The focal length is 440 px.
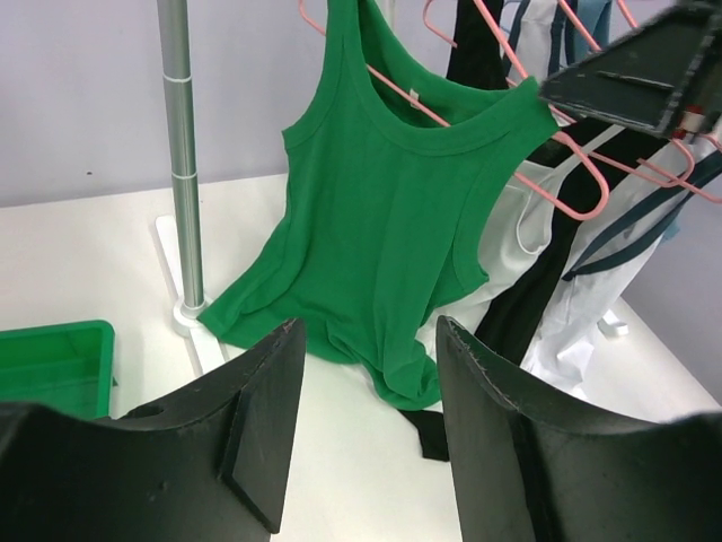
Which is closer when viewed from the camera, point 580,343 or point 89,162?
point 580,343

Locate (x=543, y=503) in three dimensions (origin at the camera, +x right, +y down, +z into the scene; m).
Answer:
(0.024, 0.032, 0.061)

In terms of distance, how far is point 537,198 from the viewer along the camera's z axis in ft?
1.530

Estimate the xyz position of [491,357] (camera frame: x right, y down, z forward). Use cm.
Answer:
(3.0, 2.1, 10.6)

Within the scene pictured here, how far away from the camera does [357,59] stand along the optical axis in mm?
411

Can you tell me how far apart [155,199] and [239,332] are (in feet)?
1.009

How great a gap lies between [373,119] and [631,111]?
23.1cm

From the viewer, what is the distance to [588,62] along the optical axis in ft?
0.864

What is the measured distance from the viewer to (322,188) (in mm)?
527

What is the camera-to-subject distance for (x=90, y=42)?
1.822ft

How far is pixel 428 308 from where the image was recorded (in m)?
0.474

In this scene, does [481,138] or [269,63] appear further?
[269,63]

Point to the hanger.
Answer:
(581, 212)

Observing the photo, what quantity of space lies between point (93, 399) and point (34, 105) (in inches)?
15.68

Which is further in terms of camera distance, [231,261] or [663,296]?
[663,296]

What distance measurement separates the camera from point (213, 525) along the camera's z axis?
0.072m

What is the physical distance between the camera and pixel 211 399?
3.15 inches

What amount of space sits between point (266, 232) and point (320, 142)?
0.281 metres
